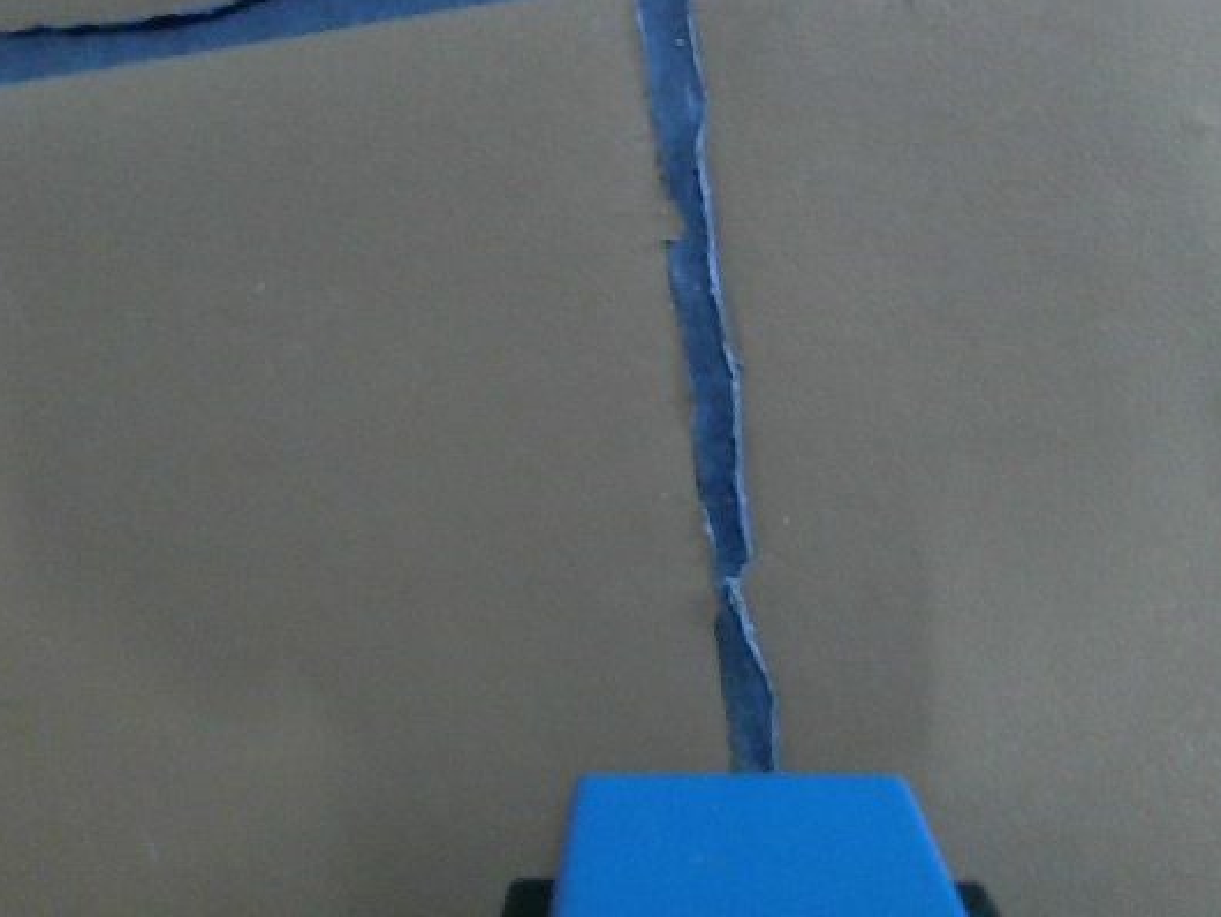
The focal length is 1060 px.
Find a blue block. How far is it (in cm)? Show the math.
Pixel: (660, 846)
Endpoints: (567, 845), (934, 845)
Span in the image = 934 - 567 = 367 px
True span ≈ 4.5 cm
Distance from the camera = focal length · true span / span in the image = 1060 · 4.5 / 367 = 13.0 cm
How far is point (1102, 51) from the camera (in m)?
0.167
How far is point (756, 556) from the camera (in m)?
0.177
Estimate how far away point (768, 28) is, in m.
0.172
